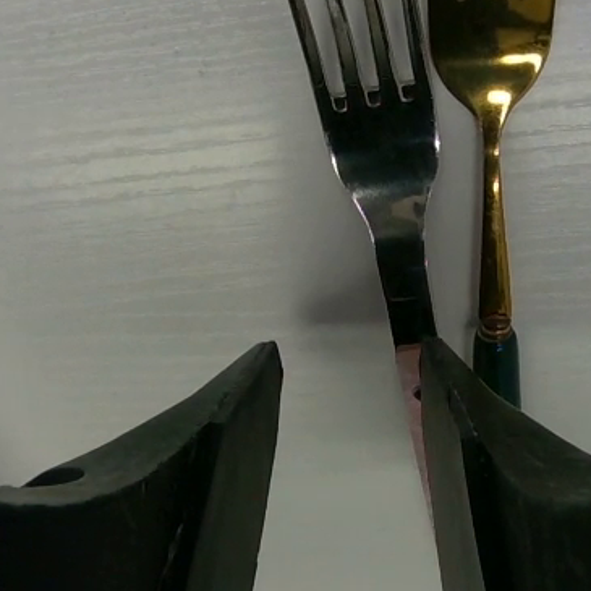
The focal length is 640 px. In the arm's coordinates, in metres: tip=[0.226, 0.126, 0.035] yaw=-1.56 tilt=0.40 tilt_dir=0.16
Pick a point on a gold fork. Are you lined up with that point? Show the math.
Gold fork: pixel (489, 33)
Spot straight below the gripper: (354, 324)
Gap right in the picture ~ 0.029 m
Gap up in the picture ~ 0.070 m
Picture right, in the arm's axes = (cos(yaw), sin(yaw)) = (cos(-1.56), sin(-1.56)) = (0.011, -1.000)
Picture up, in the arm's axes = (-sin(yaw), cos(yaw)) = (1.000, 0.011)
Move = gap right * picture right + gap up * picture up = 0.029 * (0.011, -1.000) + 0.070 * (1.000, 0.011) = (0.070, -0.028) m
New position = tip + move = (0.226, 0.126) + (0.070, -0.028) = (0.296, 0.098) m
Length of the move = sqrt(0.070**2 + (-0.028)**2) = 0.075 m
Lined up (within 0.02 m)? 0.075 >= 0.02, so no
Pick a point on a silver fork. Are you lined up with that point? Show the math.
Silver fork: pixel (381, 130)
Spot straight below the gripper: (354, 324)
Gap right in the picture ~ 0.008 m
Gap up in the picture ~ 0.051 m
Picture right, in the arm's axes = (cos(yaw), sin(yaw)) = (cos(-1.56), sin(-1.56)) = (0.011, -1.000)
Picture up, in the arm's axes = (-sin(yaw), cos(yaw)) = (1.000, 0.011)
Move = gap right * picture right + gap up * picture up = 0.008 * (0.011, -1.000) + 0.051 * (1.000, 0.011) = (0.051, -0.007) m
New position = tip + move = (0.226, 0.126) + (0.051, -0.007) = (0.277, 0.119) m
Length of the move = sqrt(0.051**2 + (-0.007)**2) = 0.051 m
Lined up (within 0.02 m)? 0.051 >= 0.02, so no
